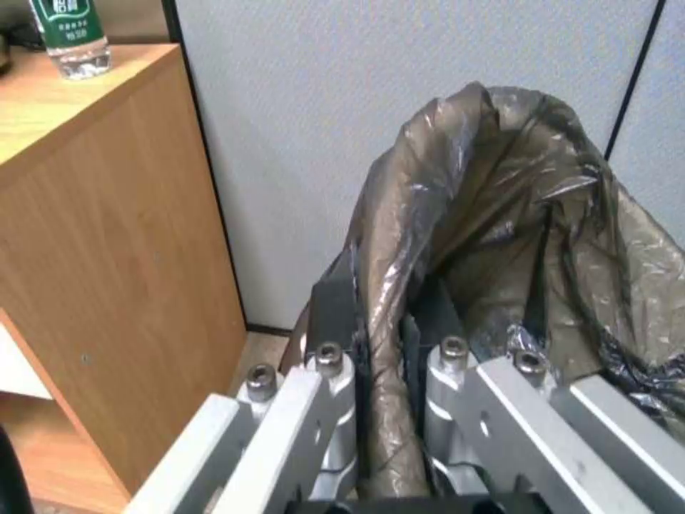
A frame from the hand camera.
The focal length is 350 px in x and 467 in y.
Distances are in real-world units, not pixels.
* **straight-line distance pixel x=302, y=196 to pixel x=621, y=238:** 43.2 cm
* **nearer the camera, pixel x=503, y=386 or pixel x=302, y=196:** Pixel x=503, y=386
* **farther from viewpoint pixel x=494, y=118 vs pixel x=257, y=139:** Pixel x=257, y=139
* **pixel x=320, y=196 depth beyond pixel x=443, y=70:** 12.6 cm
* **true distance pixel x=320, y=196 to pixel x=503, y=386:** 46.1 cm
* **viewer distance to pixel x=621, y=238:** 14.7 cm
